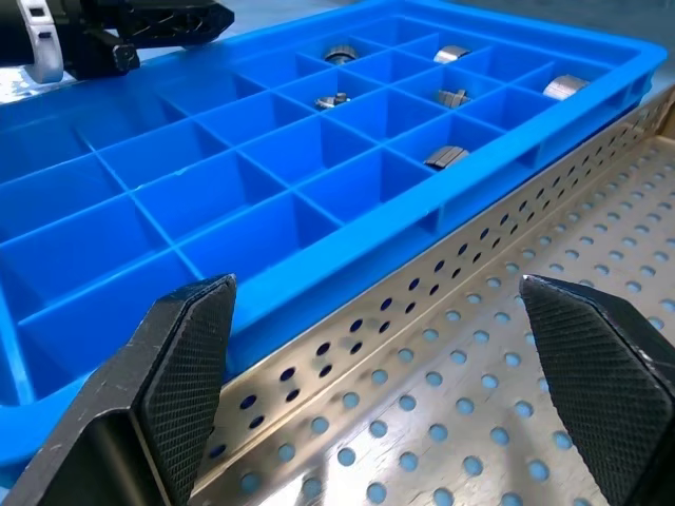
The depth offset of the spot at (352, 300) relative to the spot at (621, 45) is -11.3 cm.
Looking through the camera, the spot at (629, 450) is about 6.4 cm away.
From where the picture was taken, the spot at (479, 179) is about 15.7 cm away.
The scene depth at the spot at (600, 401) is 7.2 cm.
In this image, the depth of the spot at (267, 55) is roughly 29.9 cm.
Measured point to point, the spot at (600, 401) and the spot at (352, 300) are 7.8 cm apart.
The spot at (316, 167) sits 24.0 cm from the camera.
